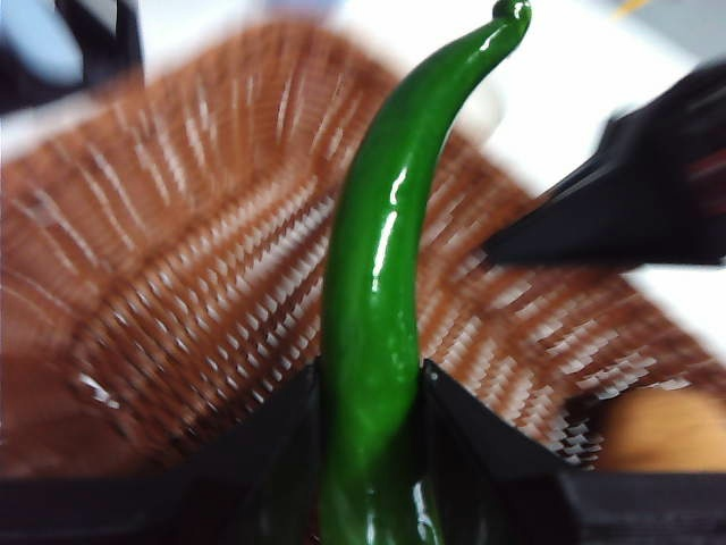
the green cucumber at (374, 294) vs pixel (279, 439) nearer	pixel (279, 439)
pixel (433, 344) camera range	26.7 cm
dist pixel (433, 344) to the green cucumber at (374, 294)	15.7 cm
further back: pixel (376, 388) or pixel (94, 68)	pixel (94, 68)
